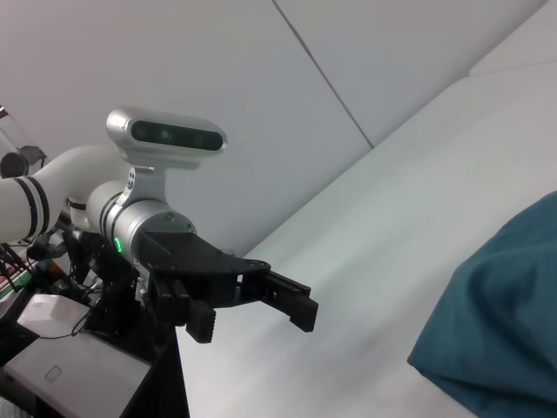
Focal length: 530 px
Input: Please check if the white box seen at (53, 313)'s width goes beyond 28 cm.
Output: No.
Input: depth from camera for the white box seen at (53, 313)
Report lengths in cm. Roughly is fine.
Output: I'd estimate 179 cm.
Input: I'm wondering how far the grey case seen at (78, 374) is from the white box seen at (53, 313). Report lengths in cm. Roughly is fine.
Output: ~23 cm
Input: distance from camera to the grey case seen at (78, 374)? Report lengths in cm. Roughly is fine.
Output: Looks like 170 cm.
